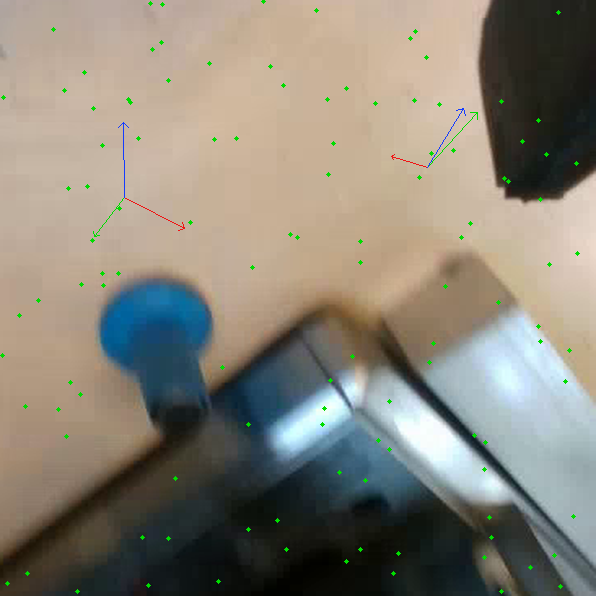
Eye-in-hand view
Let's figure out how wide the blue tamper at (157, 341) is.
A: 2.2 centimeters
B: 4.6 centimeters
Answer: B
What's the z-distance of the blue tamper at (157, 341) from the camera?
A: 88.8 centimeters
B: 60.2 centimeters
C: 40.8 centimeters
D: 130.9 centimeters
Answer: C
